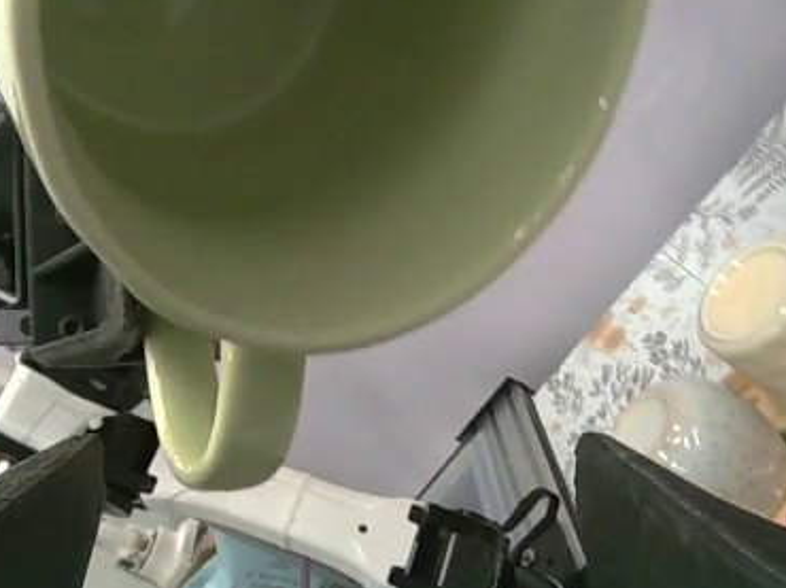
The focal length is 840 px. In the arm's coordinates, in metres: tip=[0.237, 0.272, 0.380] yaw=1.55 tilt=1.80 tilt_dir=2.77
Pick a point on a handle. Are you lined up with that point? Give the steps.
Handle: at (221, 406)
Going straight down, the gripper lands: right of the image
Error right in the image ≈ 0.002 m
Error up in the image ≈ -0.012 m
Image right, in the arm's axes = (cos(yaw), sin(yaw)) = (cos(1.55), sin(1.55)) = (0.021, 1.000)
Image up, in the arm's axes = (-sin(yaw), cos(yaw)) = (-1.000, 0.021)
Move = error right × image right + error up × image up = 0.002 × (0.021, 1.000) + (-0.012) × (-1.000, 0.021) = (0.012, 0.002) m
Target = tip + move = (0.237, 0.272) + (0.012, 0.002) = (0.249, 0.274) m
Length of the move = √(0.012² + 0.002²) = 0.012 m
Lined up (within 0.02 m)? 0.012 < 0.02, so yes
